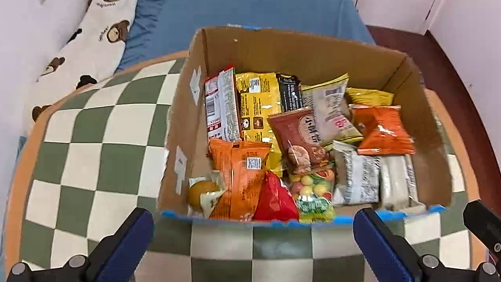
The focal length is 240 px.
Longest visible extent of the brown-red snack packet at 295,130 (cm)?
8.6 centimetres.

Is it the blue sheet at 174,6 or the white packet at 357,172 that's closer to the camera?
The white packet.

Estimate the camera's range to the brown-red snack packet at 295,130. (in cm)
32.1 centimetres.

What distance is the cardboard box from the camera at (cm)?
36.1 centimetres.

